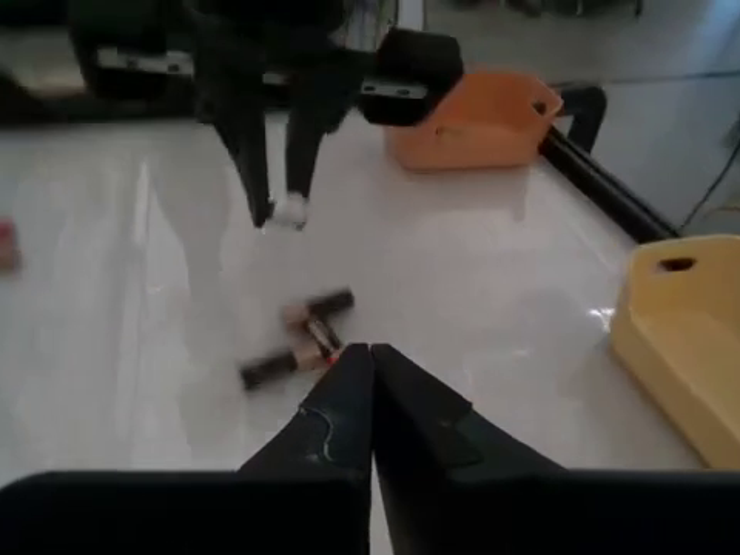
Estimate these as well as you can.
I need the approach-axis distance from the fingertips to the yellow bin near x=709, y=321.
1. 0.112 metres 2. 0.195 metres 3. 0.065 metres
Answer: 2. 0.195 metres
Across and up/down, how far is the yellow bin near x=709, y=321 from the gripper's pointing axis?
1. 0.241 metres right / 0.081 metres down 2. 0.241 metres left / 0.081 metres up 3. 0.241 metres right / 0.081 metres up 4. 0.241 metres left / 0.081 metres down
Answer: 1. 0.241 metres right / 0.081 metres down
